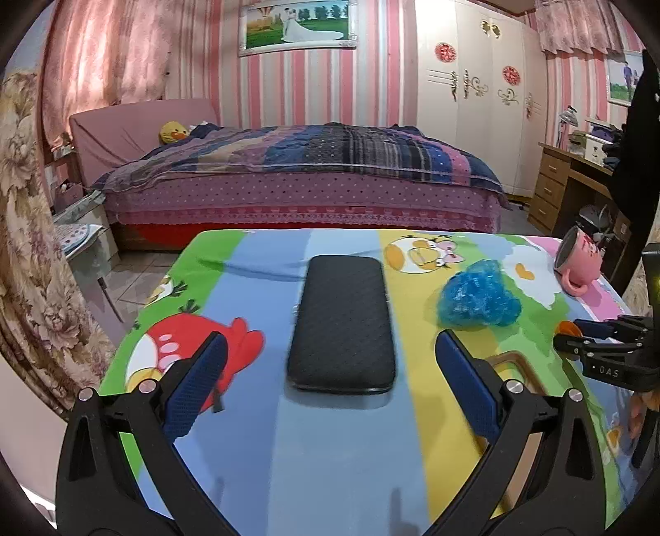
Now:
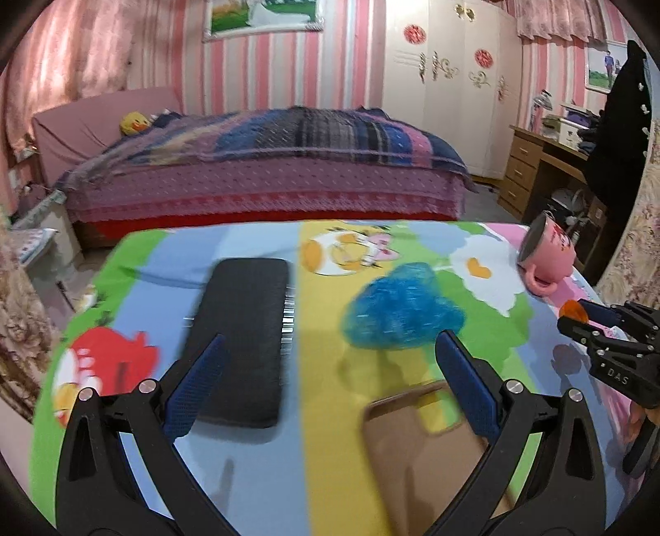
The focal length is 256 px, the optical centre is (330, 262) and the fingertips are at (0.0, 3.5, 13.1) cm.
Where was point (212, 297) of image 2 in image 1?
[314, 288]
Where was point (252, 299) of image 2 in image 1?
[355, 289]
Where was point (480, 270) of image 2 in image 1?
[526, 273]
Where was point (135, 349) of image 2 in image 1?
[234, 334]
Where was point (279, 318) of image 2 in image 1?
[382, 305]
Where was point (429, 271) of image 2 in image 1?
[498, 266]
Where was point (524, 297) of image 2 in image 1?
[561, 295]
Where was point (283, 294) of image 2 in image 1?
[381, 286]
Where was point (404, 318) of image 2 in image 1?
[485, 300]
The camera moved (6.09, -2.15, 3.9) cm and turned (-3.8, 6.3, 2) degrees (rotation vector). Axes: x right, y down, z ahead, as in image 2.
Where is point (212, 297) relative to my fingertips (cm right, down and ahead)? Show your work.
Same point in image 1: (314, 288)
Lens distortion: too large to triangulate
Estimated depth: about 19.7 cm
Right of the camera: about -9.8 cm
Down from the camera: about 3.0 cm
Offset = (right, down, depth) - fingertips = (-9.8, 3.0, 19.7) - (0.0, 3.5, 13.1) = (-9.8, -0.5, 6.6) cm
Between the fingers? no
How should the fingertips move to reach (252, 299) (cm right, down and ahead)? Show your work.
Same point in image 1: (355, 289)
Lens distortion: small
With the camera's turn undone = (355, 289) rotated by (3.8, -6.3, -2) degrees = (327, 271)
Parallax in x = 327 - 252 = 75 px
Pixels from centre = 327 - 330 = -3 px
Depth = (focal length * move right - pixels from centre * move ahead) / parallax = (256 * 6.09 - (-3) * 3.9) / 75 = (1559.04 - (-11.7)) / 75 = 1570.74 / 75 = 20.9 cm
Right of the camera: about -6.6 cm
Down from the camera: about 3.2 cm
Offset = (right, down, depth) - fingertips = (-6.6, 3.2, 20.9) - (0.0, 3.5, 13.1) = (-6.6, -0.3, 7.8) cm
Between the fingers? no
